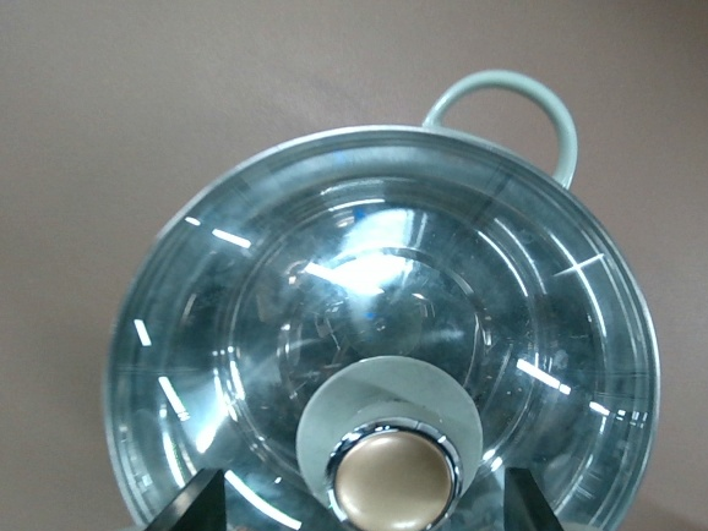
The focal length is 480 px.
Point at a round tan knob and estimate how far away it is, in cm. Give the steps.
Location: (392, 481)
Opposite edges: (348, 517), (441, 448)
Apparent size = sqrt((441 - 348)^2 + (517 - 448)^2) = 116 px
Real size: about 3.7 cm
Depth = focal length * real size / apparent size = 480 * 3.7 / 116 = 15.3 cm
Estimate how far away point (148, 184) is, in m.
0.316
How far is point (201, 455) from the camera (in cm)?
22.7
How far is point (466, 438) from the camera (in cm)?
16.9
